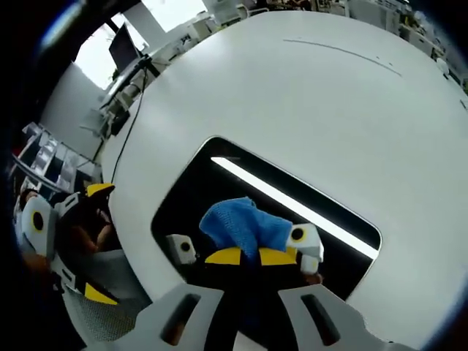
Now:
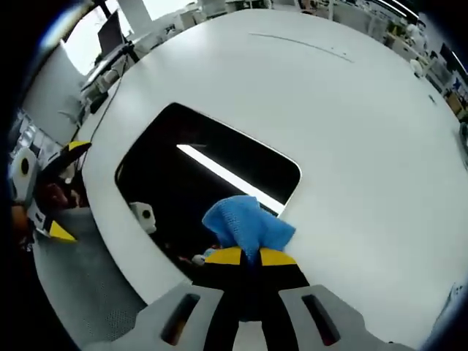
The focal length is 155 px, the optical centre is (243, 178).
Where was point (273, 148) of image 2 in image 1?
[352, 208]
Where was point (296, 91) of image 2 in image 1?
[363, 122]
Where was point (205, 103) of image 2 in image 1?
[258, 137]
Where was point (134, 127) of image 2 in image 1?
[165, 162]
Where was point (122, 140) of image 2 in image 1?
[152, 177]
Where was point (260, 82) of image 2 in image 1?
[321, 109]
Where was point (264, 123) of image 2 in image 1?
[338, 171]
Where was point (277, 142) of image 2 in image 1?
[354, 198]
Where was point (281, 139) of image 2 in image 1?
[358, 193]
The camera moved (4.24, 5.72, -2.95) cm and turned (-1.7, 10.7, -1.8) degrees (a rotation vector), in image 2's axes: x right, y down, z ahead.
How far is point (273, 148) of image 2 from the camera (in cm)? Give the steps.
Match in image 1: (352, 208)
Lens distortion: too large to triangulate
Depth by eye ≈ 15.7 cm
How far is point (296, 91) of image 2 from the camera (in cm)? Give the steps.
Match in image 1: (363, 122)
Lens distortion: too large to triangulate
Depth by eye ≈ 18.7 cm
